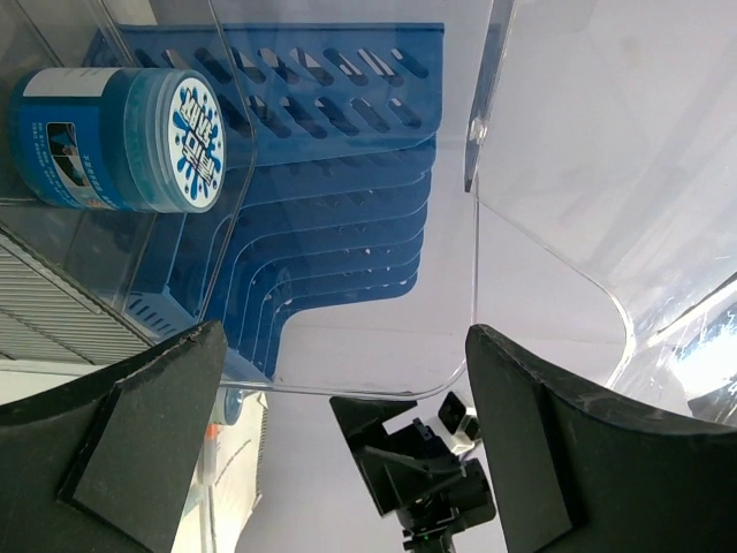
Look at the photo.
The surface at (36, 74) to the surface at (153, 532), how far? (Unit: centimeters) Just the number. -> 19.6
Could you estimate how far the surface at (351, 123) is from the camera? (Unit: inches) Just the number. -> 13.7
